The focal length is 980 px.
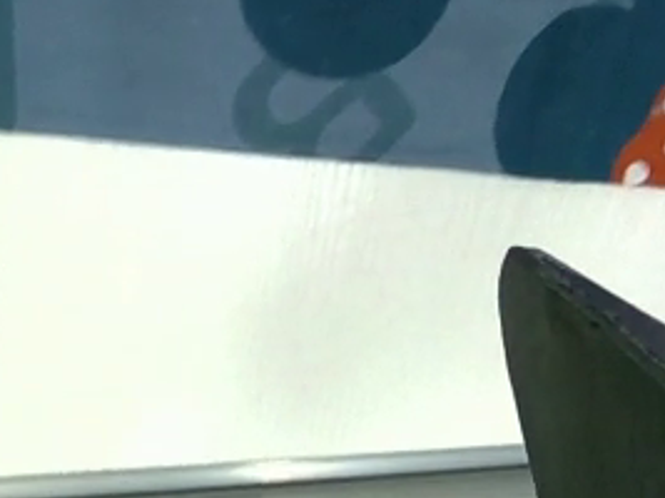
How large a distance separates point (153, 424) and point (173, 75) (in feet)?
0.410

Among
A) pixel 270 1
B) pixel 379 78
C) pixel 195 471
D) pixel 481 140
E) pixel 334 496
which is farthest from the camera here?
pixel 334 496

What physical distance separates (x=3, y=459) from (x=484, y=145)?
0.191m

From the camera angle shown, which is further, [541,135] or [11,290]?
[541,135]

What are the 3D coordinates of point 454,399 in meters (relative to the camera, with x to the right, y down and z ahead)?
(0.045, 0.056, 0.383)

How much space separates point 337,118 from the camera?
306mm

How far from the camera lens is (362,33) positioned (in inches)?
11.62

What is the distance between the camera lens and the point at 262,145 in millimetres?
300

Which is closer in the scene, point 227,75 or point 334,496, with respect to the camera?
point 227,75

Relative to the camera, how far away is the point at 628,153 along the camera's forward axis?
358 millimetres

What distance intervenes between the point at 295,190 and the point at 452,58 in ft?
0.215

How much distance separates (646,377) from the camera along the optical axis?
0.324 ft

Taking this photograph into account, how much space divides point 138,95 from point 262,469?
15.4cm

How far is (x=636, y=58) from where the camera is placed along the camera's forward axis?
339 millimetres

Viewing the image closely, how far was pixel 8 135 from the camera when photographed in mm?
269

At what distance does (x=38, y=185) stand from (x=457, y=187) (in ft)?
0.462

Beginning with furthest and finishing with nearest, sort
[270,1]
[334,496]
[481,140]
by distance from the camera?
[334,496]
[481,140]
[270,1]

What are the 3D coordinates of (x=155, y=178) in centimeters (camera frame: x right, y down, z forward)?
(-5.4, -2.2, 29.2)

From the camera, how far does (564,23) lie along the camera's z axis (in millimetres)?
322

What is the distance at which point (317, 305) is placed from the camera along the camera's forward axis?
0.338 m

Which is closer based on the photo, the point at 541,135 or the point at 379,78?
the point at 379,78

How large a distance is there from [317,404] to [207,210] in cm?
9.3

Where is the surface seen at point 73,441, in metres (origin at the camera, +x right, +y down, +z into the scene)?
(-0.087, 0.064, 0.326)
